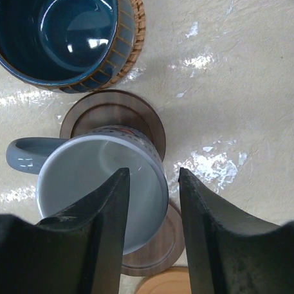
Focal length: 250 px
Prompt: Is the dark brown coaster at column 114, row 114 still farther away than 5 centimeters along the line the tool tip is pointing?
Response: Yep.

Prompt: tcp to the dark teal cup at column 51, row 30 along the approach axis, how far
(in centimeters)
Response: The dark teal cup at column 51, row 30 is 10.1 centimeters ahead.

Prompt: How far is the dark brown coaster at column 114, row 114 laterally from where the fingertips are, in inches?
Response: About 1.3 inches left.

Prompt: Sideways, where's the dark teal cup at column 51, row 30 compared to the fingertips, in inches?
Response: Roughly 3.0 inches left for the dark teal cup at column 51, row 30.

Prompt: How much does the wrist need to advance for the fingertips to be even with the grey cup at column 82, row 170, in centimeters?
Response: Still 1.4 centimeters.

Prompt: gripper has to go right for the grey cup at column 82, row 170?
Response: Nope.

